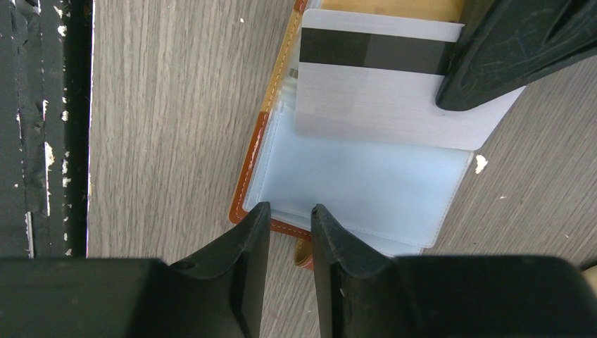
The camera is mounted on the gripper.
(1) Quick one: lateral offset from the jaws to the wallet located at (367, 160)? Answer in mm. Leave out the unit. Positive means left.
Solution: -37
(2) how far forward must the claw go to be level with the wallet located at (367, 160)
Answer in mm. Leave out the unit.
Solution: 14
